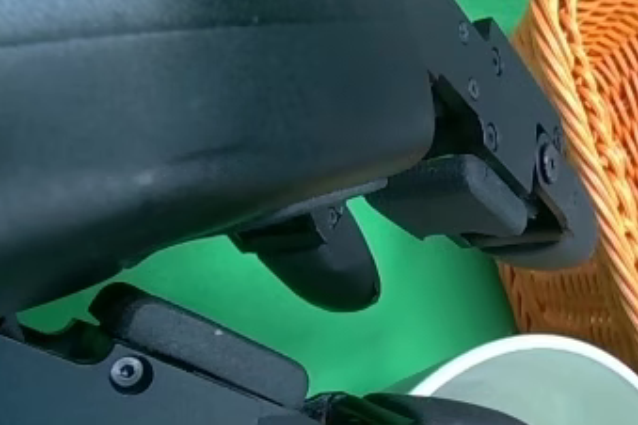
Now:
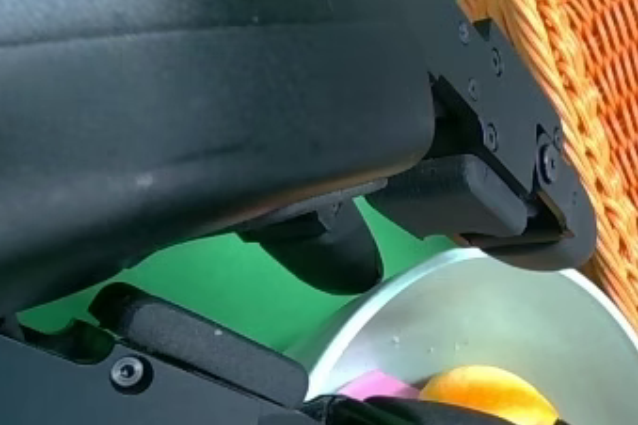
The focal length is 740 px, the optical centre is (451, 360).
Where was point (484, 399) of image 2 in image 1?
out of view
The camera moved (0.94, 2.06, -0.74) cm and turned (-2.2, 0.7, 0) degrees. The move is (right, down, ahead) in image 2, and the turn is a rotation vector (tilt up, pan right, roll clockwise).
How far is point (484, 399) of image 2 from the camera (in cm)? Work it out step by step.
In image 1: out of view, so can't triangulate
Depth ≈ 25.3 cm
